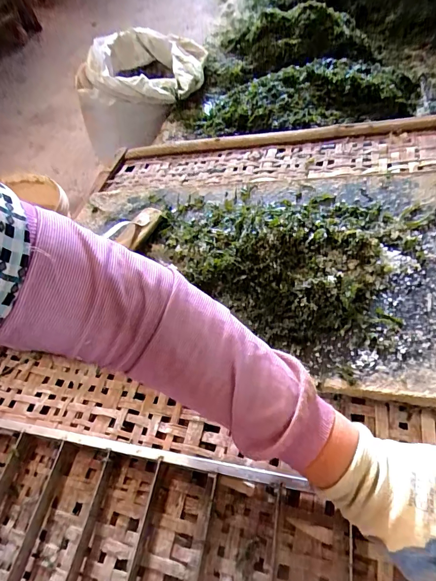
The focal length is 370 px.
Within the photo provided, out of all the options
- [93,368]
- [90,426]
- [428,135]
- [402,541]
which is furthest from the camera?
[428,135]

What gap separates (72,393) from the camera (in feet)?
1.623

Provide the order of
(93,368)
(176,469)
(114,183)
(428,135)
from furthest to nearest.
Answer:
(114,183)
(428,135)
(93,368)
(176,469)

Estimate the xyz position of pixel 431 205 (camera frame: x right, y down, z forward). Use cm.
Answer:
(28.0, -11.2, 48.4)

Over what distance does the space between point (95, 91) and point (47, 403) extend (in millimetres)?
906

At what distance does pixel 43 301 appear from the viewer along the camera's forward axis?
22.6 centimetres

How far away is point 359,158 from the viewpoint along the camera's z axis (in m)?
0.628

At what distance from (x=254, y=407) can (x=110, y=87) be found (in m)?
1.048

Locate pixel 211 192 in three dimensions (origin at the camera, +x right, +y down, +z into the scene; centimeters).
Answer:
(-1.1, -17.1, 64.3)

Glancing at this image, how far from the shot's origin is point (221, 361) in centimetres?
27.7

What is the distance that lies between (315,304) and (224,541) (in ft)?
0.851

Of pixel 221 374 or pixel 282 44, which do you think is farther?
pixel 282 44

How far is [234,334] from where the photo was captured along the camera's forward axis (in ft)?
0.942

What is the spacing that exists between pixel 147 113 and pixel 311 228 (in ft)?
2.493

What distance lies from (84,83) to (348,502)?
47.10 inches

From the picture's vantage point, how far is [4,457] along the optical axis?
46.4cm

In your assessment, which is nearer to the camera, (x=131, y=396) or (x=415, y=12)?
(x=131, y=396)

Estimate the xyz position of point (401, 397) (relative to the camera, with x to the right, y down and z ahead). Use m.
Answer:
(0.183, 0.107, 0.366)

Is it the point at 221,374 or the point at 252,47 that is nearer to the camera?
the point at 221,374

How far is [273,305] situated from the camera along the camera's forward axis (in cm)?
44.8

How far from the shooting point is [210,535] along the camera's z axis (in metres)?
0.350

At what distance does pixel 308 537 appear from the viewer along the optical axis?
13.12 inches

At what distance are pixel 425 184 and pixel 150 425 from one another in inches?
19.20
